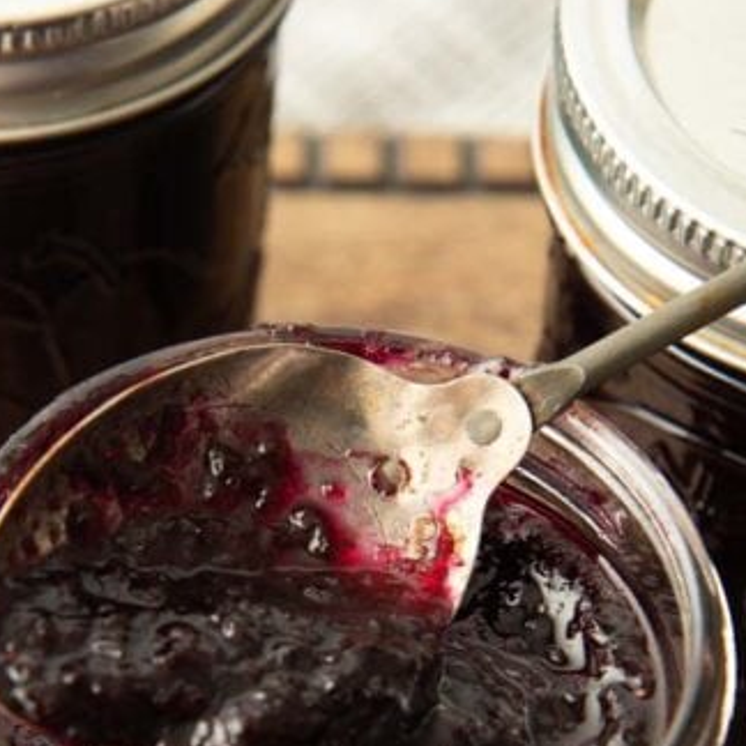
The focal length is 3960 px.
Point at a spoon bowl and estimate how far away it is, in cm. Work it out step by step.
Position in the image: (339, 450)
Edges: (44, 454), (523, 454)
Size in pixels = 523 − 44 = 479 px
True size ≈ 4.3 cm
Distance = focal length × true size / size in pixels = 3960 × 4.3 / 479 = 35.5 cm
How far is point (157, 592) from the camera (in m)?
0.345
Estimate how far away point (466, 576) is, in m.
0.351
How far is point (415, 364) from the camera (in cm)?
36.1
